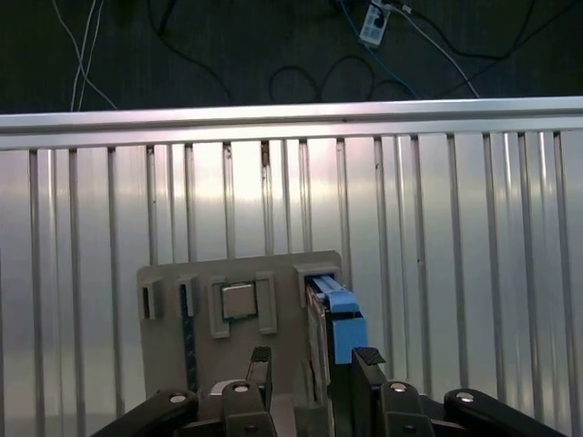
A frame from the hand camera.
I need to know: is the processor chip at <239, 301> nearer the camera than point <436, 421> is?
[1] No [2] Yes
1
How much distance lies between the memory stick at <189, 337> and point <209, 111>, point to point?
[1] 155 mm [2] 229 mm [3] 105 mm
2
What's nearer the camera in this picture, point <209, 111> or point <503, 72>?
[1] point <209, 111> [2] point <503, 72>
1
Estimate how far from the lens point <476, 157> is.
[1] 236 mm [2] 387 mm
2
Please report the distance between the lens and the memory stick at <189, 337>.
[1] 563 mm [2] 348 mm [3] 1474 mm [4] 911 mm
2
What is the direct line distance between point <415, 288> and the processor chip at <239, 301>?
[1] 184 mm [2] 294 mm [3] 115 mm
1
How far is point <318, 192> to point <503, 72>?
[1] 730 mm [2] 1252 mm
2
